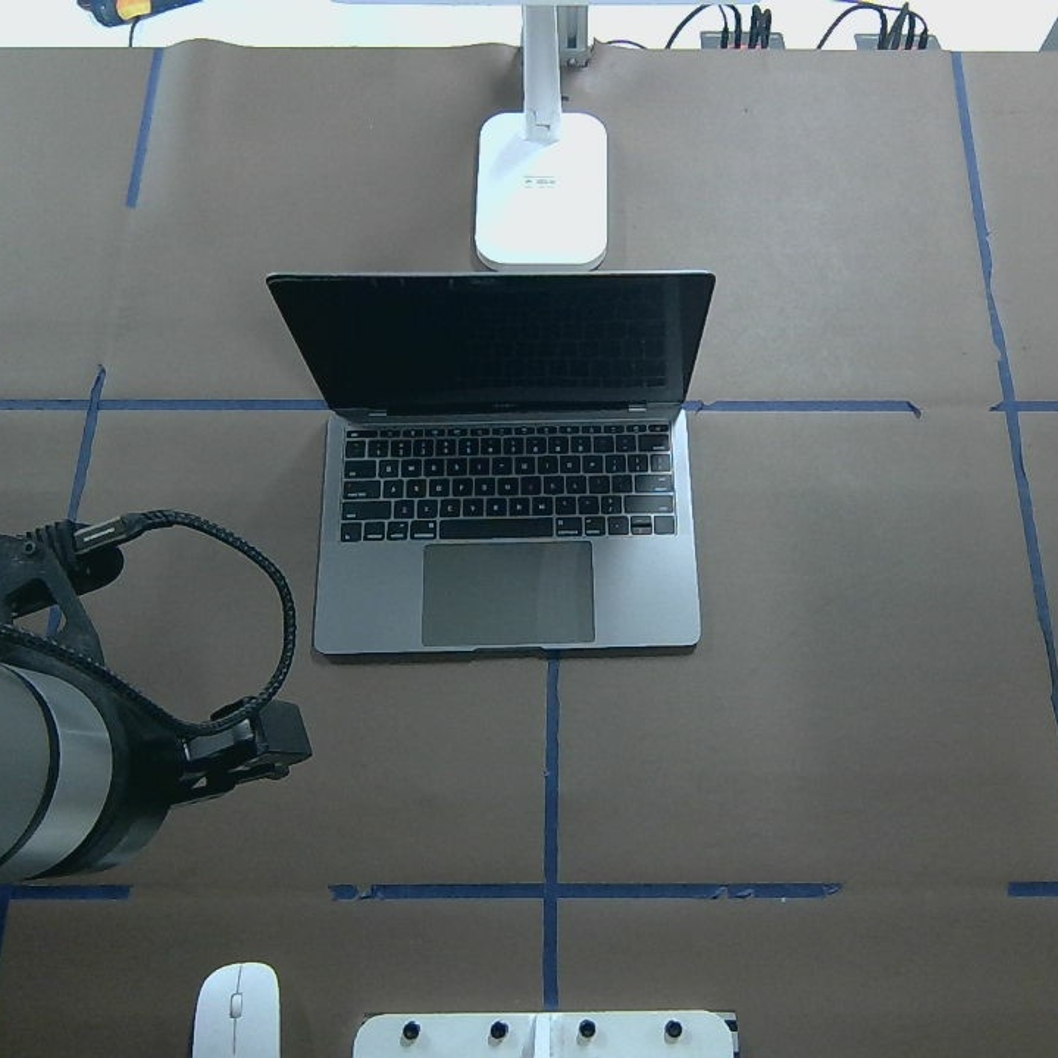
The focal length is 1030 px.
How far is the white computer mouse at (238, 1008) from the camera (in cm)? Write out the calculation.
Opposite edges: (194, 1008), (281, 1008)
Real size: about 5.9 cm
Size in the image = 281 - 194 = 87 px
Depth = focal length * real size / size in the image = 1030 * 5.9 / 87 = 69.9 cm
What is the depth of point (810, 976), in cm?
73.6
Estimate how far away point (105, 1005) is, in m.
0.726
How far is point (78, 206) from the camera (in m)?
0.970
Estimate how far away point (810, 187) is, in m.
0.985
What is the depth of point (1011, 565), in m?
0.851
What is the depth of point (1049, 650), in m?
0.822
